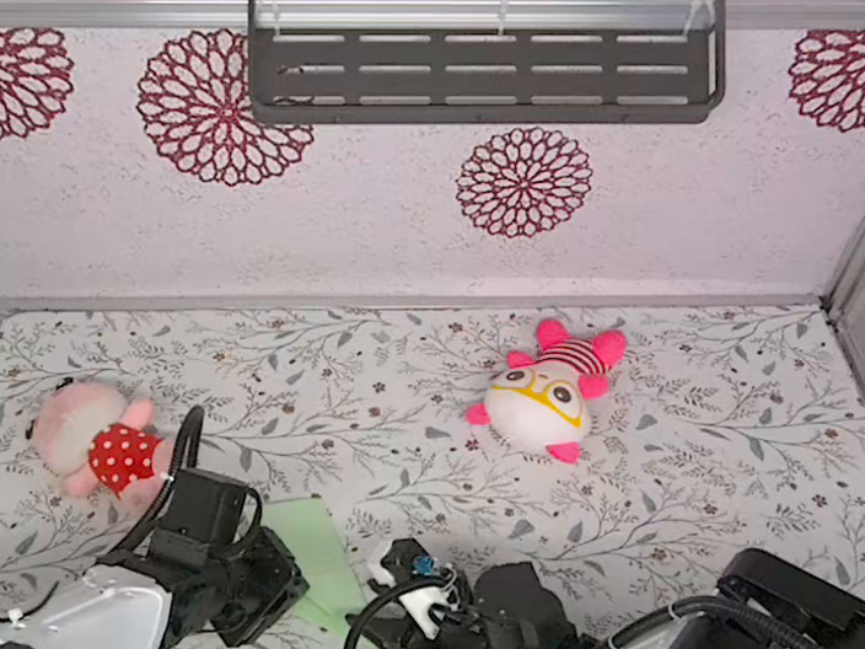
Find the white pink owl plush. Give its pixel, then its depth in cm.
(541, 401), 104.0 cm
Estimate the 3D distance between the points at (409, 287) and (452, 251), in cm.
8.1
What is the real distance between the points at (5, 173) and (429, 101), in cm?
54.0
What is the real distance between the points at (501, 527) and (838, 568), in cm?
36.2
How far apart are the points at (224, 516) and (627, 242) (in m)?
0.727
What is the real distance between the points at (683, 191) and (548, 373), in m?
0.314
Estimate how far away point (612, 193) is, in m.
1.165
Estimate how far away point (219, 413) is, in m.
1.124
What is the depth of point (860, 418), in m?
1.128
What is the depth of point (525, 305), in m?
1.261
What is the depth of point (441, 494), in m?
1.047
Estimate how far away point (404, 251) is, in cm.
123.4
